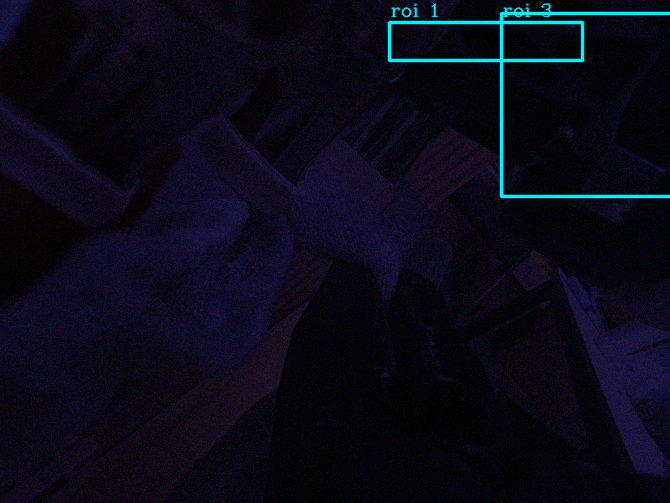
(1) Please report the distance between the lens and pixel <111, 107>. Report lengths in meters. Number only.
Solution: 0.065
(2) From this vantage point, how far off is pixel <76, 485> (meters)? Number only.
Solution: 0.241
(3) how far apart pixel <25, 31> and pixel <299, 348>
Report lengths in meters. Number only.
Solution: 0.061
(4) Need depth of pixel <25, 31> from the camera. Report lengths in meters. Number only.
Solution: 0.058
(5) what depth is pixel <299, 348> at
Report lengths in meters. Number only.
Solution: 0.065
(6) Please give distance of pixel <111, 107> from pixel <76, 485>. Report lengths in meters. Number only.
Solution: 0.266
